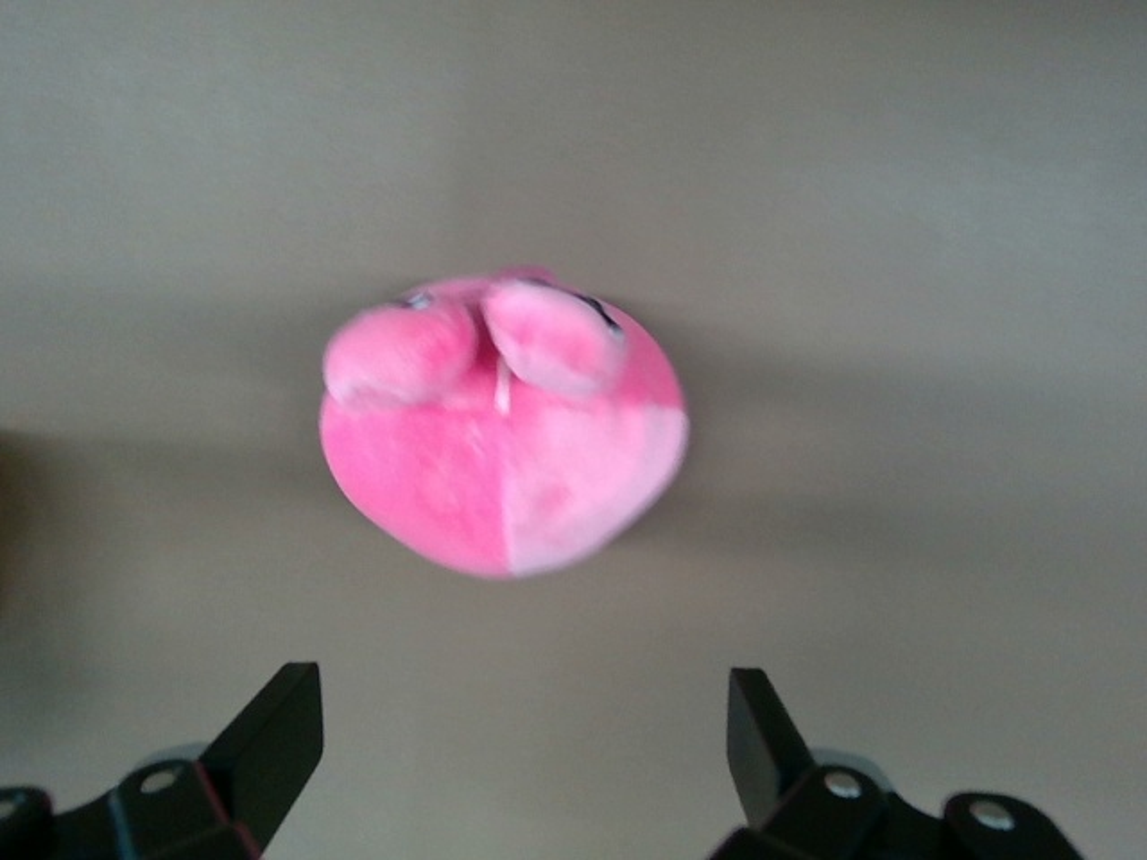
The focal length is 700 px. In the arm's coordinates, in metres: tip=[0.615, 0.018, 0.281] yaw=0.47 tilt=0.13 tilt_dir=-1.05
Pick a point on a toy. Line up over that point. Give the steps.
Toy: pixel (504, 441)
Spot straight below the gripper: (547, 484)
Offset right in the picture ~ -0.018 m
Offset up in the picture ~ 0.022 m
Picture right, in the arm's axes = (cos(yaw), sin(yaw)) = (cos(0.47), sin(0.47)) = (0.892, 0.453)
Picture up, in the arm's axes = (-sin(yaw), cos(yaw)) = (-0.453, 0.892)
Move = offset right * picture right + offset up * picture up = -0.018 * (0.892, 0.453) + 0.022 * (-0.453, 0.892) = (-0.026, 0.011) m
Goal = tip + move = (0.615, 0.018) + (-0.026, 0.011) = (0.589, 0.029) m
Distance to move = sqrt((-0.026)**2 + 0.011**2) = 0.028 m
Lined up before moving (within 0.02 m)? 0.028 >= 0.02, so no
